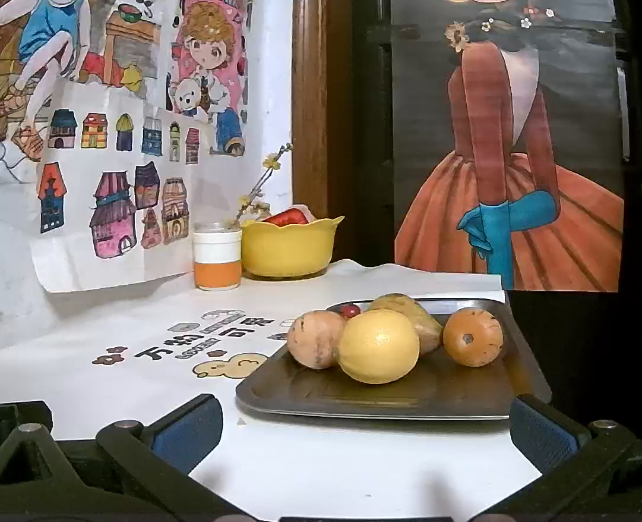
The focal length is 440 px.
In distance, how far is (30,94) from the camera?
406 mm

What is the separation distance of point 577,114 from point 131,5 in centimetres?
99.6

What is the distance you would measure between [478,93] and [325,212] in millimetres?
496

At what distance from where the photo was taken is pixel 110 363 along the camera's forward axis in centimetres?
36.7

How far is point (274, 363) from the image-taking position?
1.118 feet

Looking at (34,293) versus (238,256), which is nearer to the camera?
(34,293)

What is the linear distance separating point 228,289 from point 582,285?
850 mm

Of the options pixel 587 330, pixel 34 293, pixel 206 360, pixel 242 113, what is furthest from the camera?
pixel 587 330

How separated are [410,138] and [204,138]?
54.0cm

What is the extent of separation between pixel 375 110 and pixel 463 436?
3.215 ft

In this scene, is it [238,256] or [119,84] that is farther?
[238,256]

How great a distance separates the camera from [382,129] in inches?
42.72

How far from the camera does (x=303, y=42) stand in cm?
89.6

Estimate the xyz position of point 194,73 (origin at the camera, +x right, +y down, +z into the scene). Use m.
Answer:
(-0.224, -0.325, 0.704)

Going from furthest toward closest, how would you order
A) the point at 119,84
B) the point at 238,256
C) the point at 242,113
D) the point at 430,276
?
the point at 242,113
the point at 430,276
the point at 238,256
the point at 119,84

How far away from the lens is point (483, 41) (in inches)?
38.59

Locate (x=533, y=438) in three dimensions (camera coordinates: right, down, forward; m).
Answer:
(0.055, 0.046, 0.101)

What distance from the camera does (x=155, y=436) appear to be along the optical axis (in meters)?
0.093

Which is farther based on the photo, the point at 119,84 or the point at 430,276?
the point at 430,276

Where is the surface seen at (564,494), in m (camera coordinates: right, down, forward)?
(0.038, 0.037, 0.055)

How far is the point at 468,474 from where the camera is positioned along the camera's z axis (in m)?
0.195

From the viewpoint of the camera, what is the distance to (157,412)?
27.6cm

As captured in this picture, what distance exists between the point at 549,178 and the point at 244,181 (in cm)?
71.7
